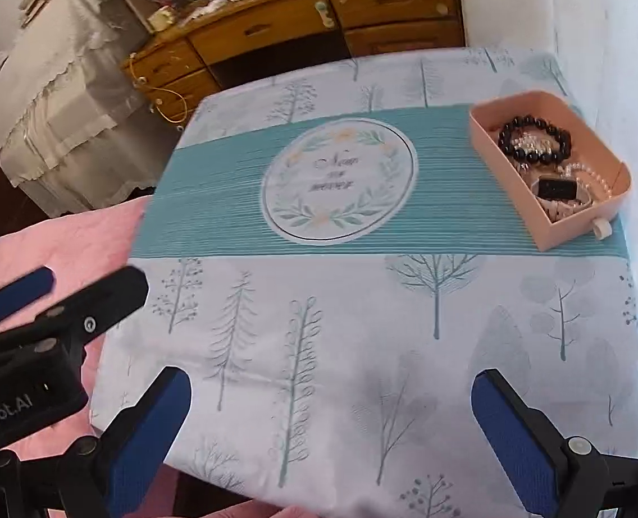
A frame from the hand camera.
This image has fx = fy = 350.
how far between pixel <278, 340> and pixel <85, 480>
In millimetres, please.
314 millimetres

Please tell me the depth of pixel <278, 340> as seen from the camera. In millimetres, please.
364 millimetres

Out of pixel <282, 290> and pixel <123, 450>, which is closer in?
Pixel <123, 450>

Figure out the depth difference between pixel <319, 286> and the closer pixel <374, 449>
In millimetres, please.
97 millimetres

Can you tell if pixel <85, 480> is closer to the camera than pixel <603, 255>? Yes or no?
Yes

